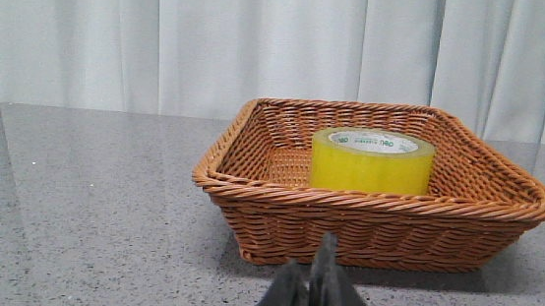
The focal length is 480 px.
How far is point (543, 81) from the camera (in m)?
0.770
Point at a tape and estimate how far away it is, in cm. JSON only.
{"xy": [373, 158], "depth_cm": 39.0}
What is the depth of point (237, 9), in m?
0.727
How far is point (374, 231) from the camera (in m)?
0.308
